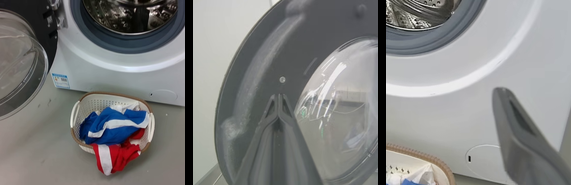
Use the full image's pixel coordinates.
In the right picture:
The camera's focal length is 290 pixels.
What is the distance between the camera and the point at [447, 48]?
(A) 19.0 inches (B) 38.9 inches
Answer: (A) 19.0 inches
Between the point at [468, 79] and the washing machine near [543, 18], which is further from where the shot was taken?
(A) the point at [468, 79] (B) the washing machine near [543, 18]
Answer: (A) the point at [468, 79]
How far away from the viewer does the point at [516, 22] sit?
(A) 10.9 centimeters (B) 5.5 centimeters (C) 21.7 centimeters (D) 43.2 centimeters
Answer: (D) 43.2 centimeters
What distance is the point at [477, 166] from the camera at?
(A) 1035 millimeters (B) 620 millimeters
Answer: (B) 620 millimeters
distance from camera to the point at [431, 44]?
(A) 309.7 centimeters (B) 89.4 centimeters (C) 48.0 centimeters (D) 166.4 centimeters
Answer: (C) 48.0 centimeters
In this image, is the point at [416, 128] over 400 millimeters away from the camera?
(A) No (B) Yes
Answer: (B) Yes
